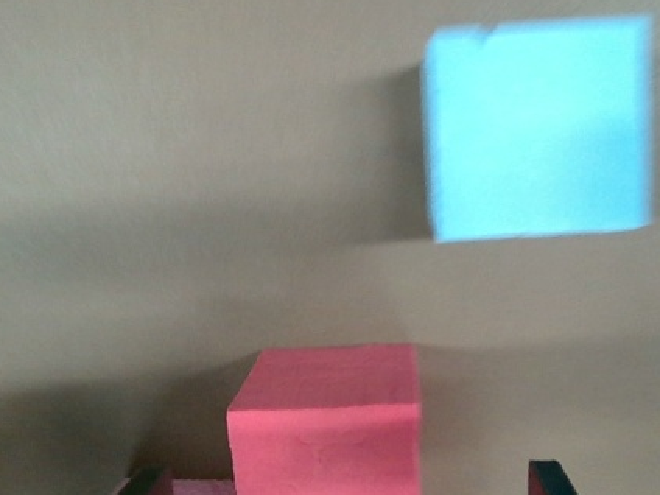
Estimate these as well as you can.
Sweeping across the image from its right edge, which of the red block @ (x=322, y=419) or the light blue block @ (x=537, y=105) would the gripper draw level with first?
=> the light blue block
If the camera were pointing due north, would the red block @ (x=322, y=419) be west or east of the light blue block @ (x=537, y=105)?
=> west
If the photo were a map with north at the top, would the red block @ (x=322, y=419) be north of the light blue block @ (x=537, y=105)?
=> no
